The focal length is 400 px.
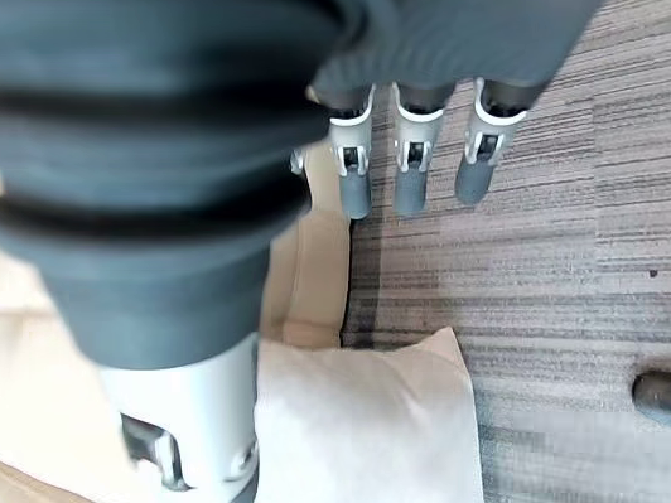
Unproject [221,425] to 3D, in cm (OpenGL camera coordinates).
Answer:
(-2.5, -3.8, -8.3)

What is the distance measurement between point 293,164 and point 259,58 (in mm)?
22

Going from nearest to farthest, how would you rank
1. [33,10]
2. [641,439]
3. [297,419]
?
[33,10] → [297,419] → [641,439]

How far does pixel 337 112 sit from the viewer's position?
0.411 feet

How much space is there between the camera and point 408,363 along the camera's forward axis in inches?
19.45

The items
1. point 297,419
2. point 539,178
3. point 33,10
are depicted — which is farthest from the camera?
point 539,178

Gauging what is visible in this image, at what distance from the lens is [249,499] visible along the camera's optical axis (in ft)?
0.32

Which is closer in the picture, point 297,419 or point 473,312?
point 297,419

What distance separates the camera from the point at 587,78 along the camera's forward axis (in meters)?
0.61

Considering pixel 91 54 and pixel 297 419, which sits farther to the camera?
pixel 297 419

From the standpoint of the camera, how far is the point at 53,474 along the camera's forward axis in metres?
0.44

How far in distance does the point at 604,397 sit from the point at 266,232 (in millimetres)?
601

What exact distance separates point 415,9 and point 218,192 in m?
0.04

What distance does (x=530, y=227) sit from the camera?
59.8 cm

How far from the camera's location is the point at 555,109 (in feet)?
2.04

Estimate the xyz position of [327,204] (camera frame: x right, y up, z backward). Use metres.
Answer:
(-0.012, 0.073, -0.642)

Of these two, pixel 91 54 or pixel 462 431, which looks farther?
pixel 462 431

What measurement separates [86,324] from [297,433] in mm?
334

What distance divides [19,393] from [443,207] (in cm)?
67.3

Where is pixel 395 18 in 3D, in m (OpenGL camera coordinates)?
(0.010, 0.038, -0.069)

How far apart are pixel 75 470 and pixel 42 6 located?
53.2cm

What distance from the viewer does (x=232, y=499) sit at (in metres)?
0.10

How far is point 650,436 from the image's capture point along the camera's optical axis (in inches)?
18.56
